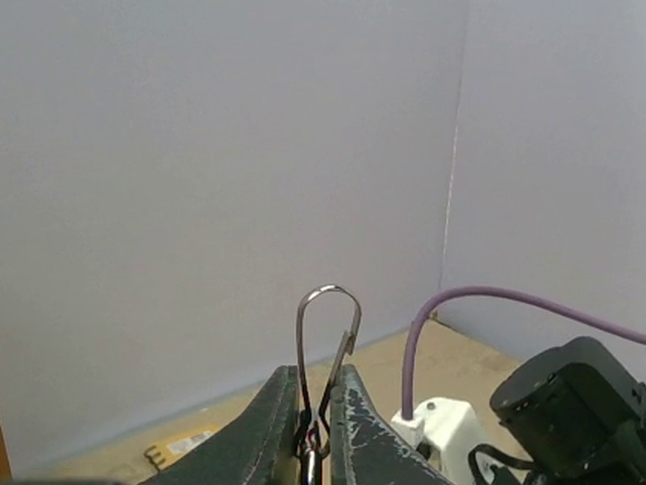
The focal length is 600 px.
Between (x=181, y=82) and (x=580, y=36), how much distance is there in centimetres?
48.1

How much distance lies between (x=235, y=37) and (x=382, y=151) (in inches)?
10.53

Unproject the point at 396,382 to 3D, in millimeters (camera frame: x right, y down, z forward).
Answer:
(97, 185, 776)

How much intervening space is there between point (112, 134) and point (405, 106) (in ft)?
1.347

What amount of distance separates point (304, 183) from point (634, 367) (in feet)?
1.586

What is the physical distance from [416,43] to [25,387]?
640 mm

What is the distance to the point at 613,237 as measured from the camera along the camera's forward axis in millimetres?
735

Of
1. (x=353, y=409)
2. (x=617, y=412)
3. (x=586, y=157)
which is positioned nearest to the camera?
(x=353, y=409)

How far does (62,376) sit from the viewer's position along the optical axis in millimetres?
635

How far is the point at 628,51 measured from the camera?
2.259ft

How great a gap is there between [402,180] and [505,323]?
10.50 inches

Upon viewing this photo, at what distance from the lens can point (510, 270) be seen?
875mm

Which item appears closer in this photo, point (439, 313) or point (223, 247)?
point (223, 247)

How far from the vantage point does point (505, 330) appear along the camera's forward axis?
0.892m

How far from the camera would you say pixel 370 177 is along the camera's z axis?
32.91 inches

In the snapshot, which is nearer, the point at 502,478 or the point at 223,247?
the point at 502,478

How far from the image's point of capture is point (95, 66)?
0.583 m

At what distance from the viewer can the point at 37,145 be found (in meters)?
0.569

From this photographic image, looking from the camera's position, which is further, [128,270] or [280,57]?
[280,57]

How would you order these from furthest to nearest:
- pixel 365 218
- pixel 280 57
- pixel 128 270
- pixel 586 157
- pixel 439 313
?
pixel 439 313 → pixel 365 218 → pixel 586 157 → pixel 280 57 → pixel 128 270

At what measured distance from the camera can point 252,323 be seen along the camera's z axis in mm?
771

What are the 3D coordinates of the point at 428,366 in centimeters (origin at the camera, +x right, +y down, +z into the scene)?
(14.8, 17.2, 81.8)

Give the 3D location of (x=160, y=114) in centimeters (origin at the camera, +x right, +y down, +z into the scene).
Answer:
(-16.8, -13.2, 63.3)
